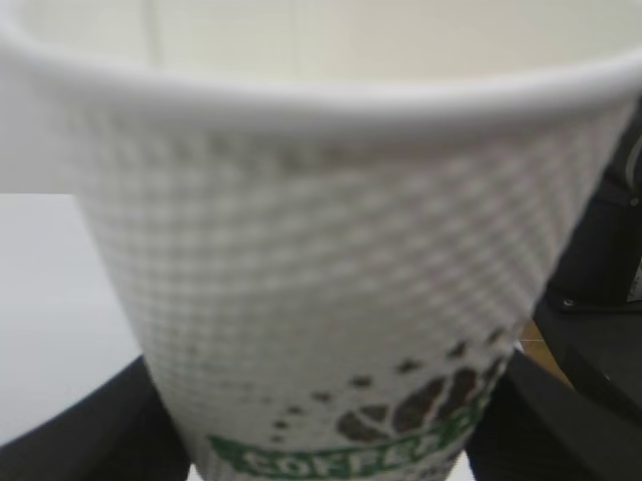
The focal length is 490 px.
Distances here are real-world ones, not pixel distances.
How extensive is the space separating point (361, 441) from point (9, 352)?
40.1 centimetres

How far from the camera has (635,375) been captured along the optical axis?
315mm

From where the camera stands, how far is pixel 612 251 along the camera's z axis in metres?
0.330

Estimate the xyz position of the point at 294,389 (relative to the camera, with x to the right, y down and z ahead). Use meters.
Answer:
(-0.003, 0.021, 0.063)

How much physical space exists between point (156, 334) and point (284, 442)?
0.077 feet

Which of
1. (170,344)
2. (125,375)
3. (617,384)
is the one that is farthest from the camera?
(617,384)

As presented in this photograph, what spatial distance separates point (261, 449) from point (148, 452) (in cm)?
2.3

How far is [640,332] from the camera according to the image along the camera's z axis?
34.6cm

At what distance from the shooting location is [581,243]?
0.341 m

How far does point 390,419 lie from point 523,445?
0.028m

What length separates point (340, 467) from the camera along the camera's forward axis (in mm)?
71

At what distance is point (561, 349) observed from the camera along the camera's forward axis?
353 millimetres

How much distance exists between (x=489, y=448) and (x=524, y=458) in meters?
0.016

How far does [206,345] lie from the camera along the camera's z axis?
0.209 feet

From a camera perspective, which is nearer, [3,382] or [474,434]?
[474,434]

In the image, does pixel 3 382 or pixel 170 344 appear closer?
pixel 170 344

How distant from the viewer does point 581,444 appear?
0.068m

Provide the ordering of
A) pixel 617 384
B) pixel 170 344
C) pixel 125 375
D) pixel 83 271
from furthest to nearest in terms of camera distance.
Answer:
pixel 83 271 → pixel 617 384 → pixel 125 375 → pixel 170 344

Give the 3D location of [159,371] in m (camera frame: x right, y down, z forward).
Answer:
(-0.025, 0.023, 0.077)

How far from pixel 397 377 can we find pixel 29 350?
1.318 ft

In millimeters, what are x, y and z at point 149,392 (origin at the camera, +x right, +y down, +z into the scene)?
(-29, 29, 85)

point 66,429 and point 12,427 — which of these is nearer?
point 66,429

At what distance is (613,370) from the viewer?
320mm
